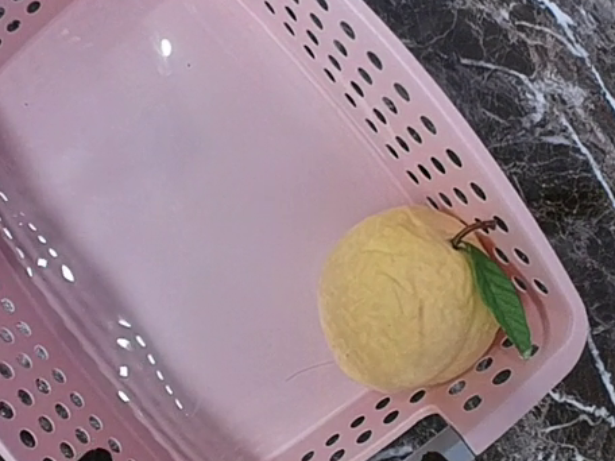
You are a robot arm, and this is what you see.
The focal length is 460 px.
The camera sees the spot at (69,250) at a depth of 0.22 m.
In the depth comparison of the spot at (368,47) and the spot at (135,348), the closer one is the spot at (368,47).
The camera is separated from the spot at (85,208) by 0.22 m.
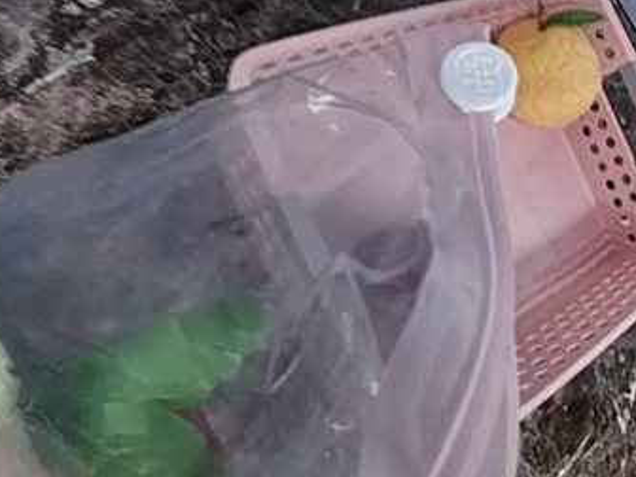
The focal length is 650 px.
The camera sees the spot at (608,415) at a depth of 0.44 m.
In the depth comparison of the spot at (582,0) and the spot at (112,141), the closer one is the spot at (112,141).
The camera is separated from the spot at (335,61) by 0.33 m.
